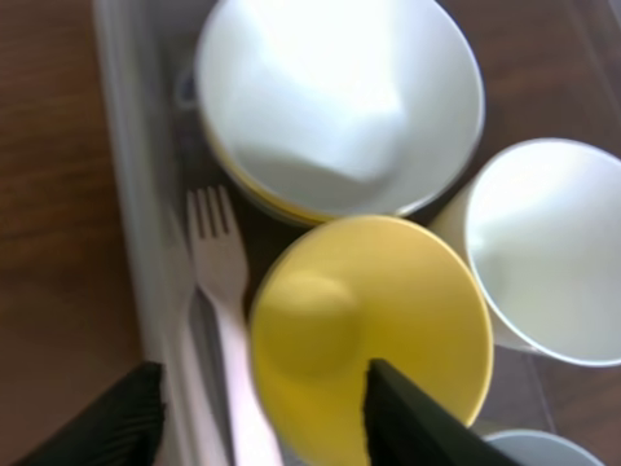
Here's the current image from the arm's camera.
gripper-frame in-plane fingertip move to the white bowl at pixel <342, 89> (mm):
right by 47 and up by 43
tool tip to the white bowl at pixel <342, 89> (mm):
173
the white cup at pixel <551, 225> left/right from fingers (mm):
right by 127
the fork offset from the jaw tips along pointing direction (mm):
116
